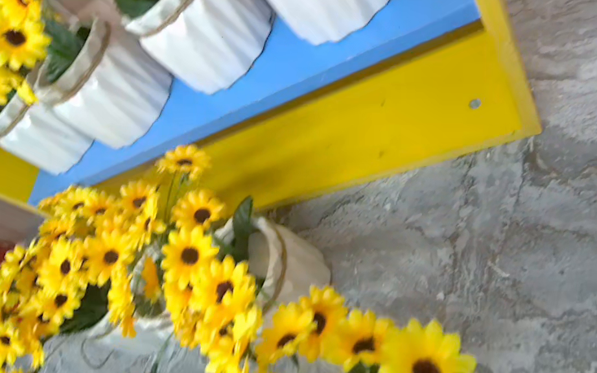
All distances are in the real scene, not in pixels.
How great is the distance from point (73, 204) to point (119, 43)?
6.33 inches

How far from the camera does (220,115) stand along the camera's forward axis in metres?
0.356

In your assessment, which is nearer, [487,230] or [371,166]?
[487,230]

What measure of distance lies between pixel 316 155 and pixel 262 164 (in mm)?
75

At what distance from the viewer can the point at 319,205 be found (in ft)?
1.445

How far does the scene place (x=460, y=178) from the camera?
0.361 m

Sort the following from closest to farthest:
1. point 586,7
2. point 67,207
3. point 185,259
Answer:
1. point 185,259
2. point 586,7
3. point 67,207

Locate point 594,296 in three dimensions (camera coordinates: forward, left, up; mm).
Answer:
(275, -189, -65)

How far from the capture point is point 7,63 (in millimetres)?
285

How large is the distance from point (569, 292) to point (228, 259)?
223mm

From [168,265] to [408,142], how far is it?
227 mm

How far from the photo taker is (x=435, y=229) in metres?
0.356

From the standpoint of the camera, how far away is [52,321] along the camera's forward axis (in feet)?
1.358

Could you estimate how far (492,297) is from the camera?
1.018 feet

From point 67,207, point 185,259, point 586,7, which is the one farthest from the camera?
point 67,207

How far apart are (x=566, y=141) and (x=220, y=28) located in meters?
0.272

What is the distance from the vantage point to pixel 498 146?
351 millimetres

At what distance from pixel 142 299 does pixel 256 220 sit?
0.333 feet

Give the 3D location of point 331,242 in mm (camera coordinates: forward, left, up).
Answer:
(415, -32, -48)

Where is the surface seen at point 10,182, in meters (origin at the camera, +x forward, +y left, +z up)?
(0.494, 0.318, 0.006)

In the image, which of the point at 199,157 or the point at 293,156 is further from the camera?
the point at 293,156

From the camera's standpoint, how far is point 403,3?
0.273m
